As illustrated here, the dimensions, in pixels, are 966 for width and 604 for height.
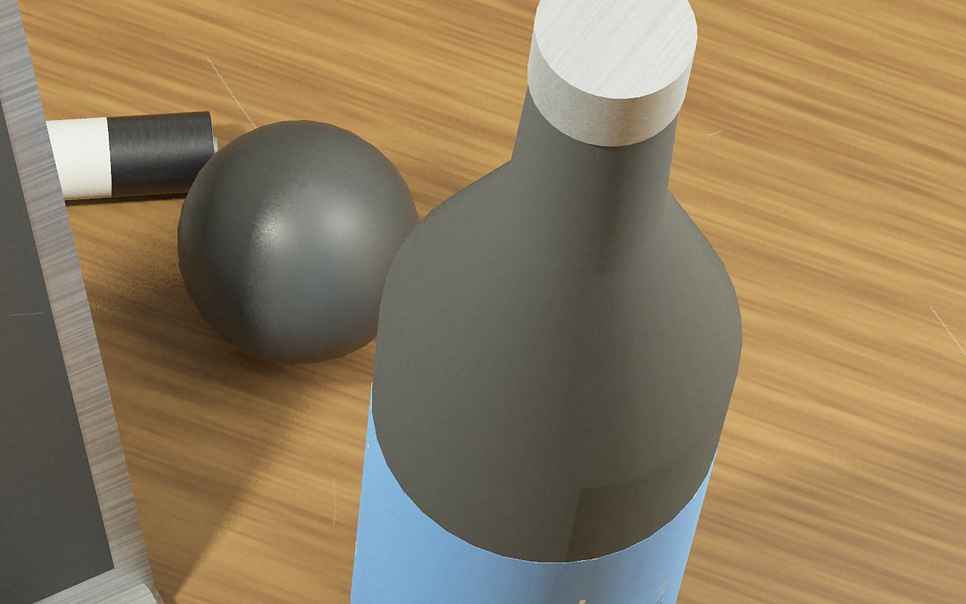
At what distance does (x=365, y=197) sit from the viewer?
99.8 centimetres

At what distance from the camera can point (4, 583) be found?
971 millimetres

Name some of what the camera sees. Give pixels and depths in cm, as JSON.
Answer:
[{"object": "ball", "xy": [293, 240], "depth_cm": 99.0}, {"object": "bottle", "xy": [555, 346], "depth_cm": 79.8}]

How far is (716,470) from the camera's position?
3.389 ft

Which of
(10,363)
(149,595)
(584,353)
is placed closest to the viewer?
(584,353)

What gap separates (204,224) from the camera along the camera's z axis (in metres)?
1.000

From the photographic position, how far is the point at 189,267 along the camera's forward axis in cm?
100.7

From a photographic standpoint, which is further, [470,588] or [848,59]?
[848,59]

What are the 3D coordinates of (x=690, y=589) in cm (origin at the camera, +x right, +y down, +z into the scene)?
(5.2, 7.3, 101.7)

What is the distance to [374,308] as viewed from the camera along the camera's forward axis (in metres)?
1.004

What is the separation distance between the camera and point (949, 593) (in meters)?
1.021

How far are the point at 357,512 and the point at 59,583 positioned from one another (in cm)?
8.3

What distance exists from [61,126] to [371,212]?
0.098 metres

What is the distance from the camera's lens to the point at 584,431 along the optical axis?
81.1 cm

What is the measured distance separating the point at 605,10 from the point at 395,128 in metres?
0.339

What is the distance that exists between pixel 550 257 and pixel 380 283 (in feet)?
0.724

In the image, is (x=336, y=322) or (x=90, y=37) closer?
(x=336, y=322)

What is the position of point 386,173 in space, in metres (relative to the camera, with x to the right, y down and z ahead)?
(-0.024, -0.032, 1.008)
